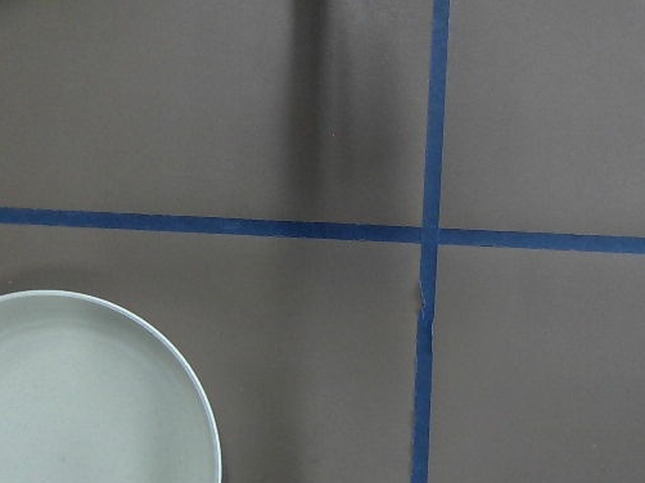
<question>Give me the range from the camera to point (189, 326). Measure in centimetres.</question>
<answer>36.7 cm</answer>
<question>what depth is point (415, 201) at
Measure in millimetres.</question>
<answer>360 mm</answer>
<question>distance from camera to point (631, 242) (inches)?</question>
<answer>13.9 in</answer>
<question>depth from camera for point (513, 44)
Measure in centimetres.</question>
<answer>36.0 cm</answer>
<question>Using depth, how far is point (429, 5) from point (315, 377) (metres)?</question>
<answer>0.238 m</answer>
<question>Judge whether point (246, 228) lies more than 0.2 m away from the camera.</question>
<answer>yes</answer>
